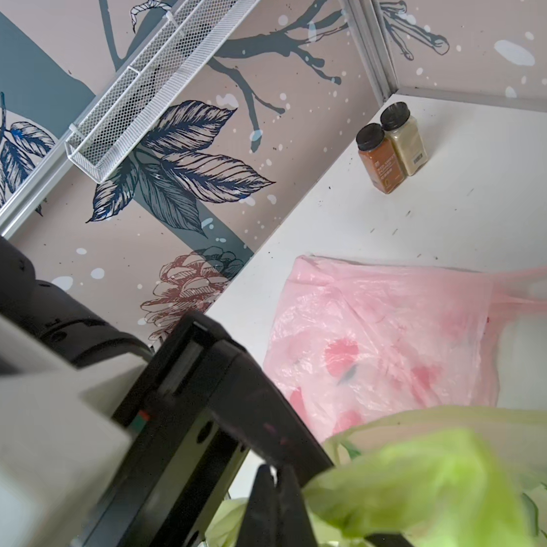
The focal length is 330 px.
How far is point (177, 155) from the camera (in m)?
0.621
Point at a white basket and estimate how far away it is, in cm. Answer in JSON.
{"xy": [199, 25], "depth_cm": 49.7}
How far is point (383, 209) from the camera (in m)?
0.576
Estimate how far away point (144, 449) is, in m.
0.107
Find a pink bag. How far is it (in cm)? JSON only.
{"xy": [383, 337], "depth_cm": 46.9}
